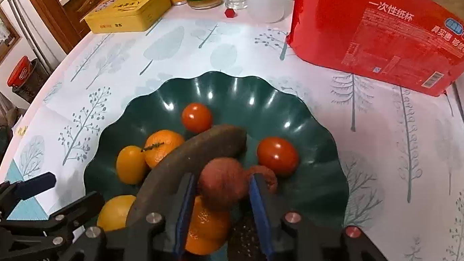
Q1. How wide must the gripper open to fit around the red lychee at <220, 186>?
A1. 3.0 centimetres.

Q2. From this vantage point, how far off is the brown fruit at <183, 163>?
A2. 13.4 centimetres.

